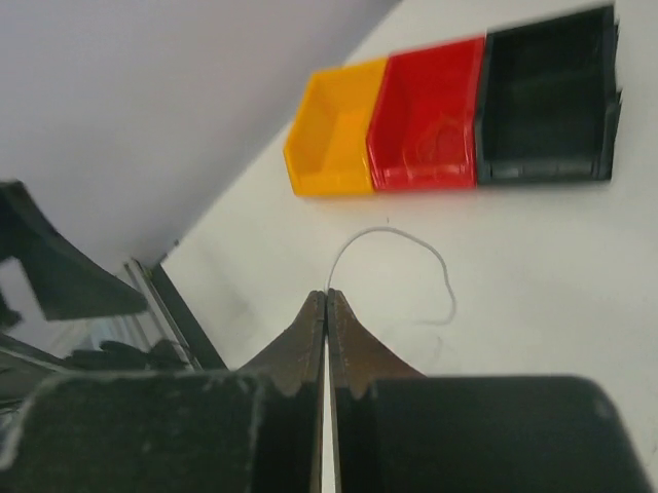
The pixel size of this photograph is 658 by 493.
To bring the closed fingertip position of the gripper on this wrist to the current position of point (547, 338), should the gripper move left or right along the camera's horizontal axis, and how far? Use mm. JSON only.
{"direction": "right", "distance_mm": 196}

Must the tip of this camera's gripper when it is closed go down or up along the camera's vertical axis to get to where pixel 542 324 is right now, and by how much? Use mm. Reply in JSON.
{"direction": "down", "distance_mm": 48}

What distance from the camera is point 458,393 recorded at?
0.032 meters

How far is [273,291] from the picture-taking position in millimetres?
529

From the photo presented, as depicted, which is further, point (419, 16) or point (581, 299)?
point (419, 16)

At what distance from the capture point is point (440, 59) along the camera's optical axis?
1.616ft

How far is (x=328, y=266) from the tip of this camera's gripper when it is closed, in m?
0.356

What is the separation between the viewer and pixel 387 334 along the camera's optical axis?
0.428 m

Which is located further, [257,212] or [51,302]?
[257,212]

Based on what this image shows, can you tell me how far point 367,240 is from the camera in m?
0.495

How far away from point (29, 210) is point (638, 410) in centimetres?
46.3

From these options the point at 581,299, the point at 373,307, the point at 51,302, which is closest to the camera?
the point at 51,302

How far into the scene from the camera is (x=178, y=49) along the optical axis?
591mm

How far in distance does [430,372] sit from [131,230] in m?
0.555

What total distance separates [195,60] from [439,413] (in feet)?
2.274

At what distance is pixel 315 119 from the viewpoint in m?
0.571

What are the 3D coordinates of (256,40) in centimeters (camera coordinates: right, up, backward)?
(-12.1, 34.7, -65.2)

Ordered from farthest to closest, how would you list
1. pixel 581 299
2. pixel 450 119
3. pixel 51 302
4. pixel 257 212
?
pixel 257 212
pixel 450 119
pixel 581 299
pixel 51 302

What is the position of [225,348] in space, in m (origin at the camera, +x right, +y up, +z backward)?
(-0.136, -0.125, -0.520)

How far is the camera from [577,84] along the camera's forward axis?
1.461ft

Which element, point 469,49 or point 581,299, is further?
point 469,49

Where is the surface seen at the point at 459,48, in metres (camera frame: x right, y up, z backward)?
(0.153, 0.242, -0.473)

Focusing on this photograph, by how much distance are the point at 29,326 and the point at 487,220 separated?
731 mm

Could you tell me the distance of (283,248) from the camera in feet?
1.825

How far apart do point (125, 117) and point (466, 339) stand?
562 millimetres

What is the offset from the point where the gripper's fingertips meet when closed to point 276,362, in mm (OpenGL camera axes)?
(-10, -5, 66)

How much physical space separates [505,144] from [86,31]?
1.793 ft
